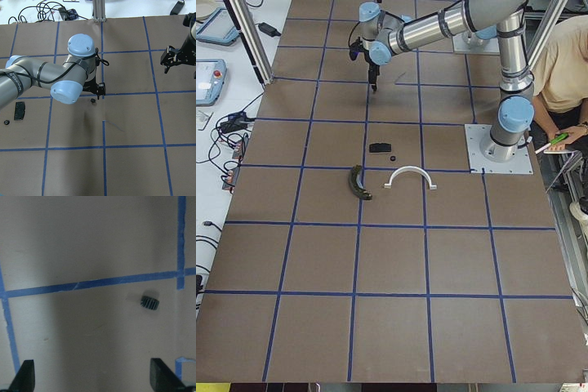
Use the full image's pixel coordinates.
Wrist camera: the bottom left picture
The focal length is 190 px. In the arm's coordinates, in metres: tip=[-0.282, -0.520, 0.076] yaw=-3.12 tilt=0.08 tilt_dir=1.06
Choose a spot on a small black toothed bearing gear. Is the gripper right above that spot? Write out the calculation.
Small black toothed bearing gear: at (149, 302)
Going straight down, the gripper lands at: (88, 321)
Error right in the image ≈ 0.082 m
Error up in the image ≈ 0.027 m
Image right, in the arm's axes = (cos(yaw), sin(yaw)) = (cos(-3.12), sin(-3.12)) = (-1.000, -0.022)
Image up, in the arm's axes = (-sin(yaw), cos(yaw)) = (0.022, -1.000)
Move = error right * image right + error up * image up = 0.082 * (-1.000, -0.022) + 0.027 * (0.022, -1.000) = (-0.081, -0.029) m
Target = tip + move = (-0.282, -0.520) + (-0.081, -0.029) = (-0.363, -0.549) m
Distance to move = sqrt((-0.081)^2 + (-0.029)^2) = 0.086 m
Lined up (within 0.02 m)? 0.086 >= 0.02, so no
